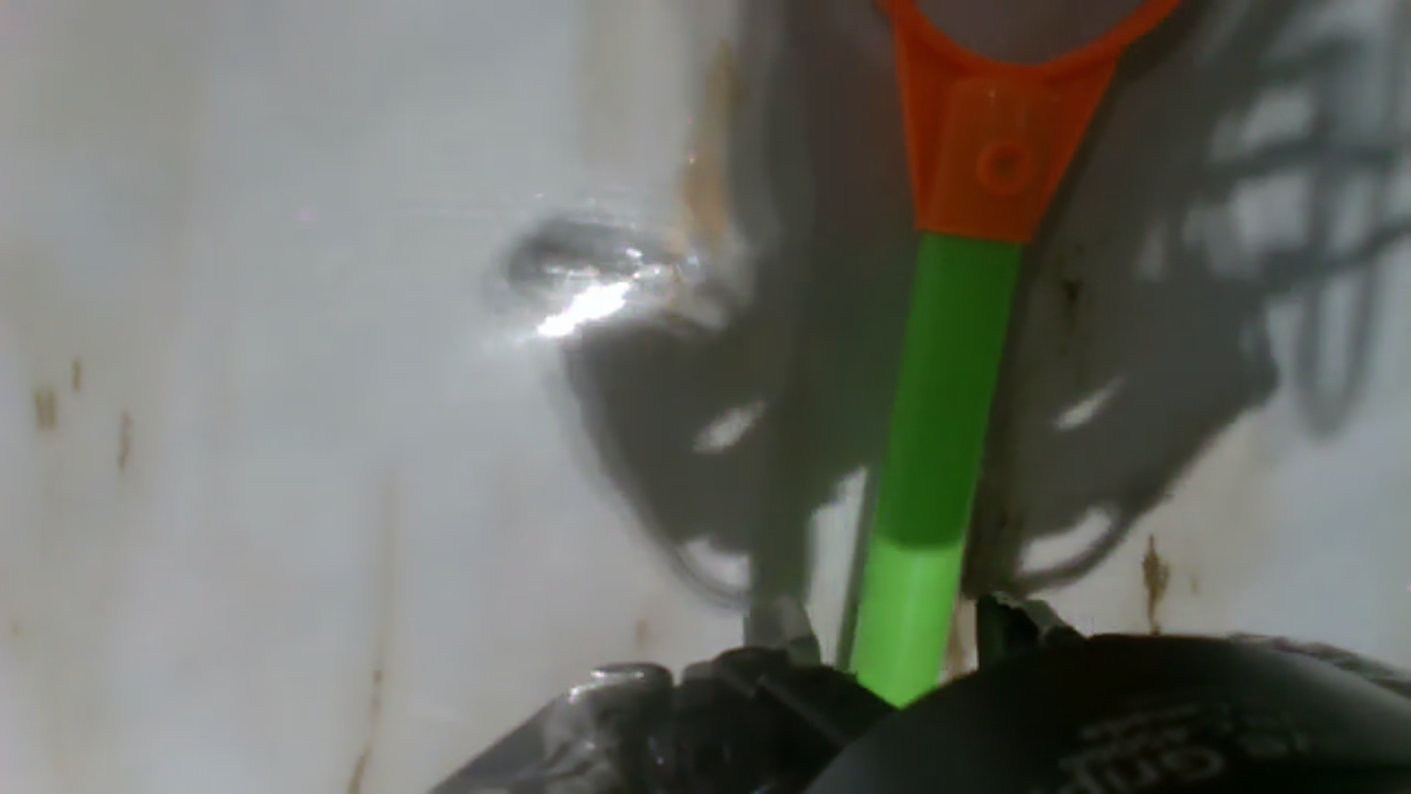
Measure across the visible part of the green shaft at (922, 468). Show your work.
Real size ~ 1.7 cm
Edges: (884, 462), (976, 478)
Size in the image = sqrt((976 - 884)**2 + (478 - 462)**2) = 93 px
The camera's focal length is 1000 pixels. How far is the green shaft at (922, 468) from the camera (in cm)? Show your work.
Depth = focal length * real size / size in the image = 1000 * 1.7 / 93 = 18.3 cm
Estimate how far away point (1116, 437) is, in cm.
21.5
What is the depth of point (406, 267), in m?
0.195
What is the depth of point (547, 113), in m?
0.186
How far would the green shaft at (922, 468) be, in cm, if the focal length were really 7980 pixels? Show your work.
Depth = focal length * real size / size in the image = 7980 * 1.7 / 93 = 145.9 cm
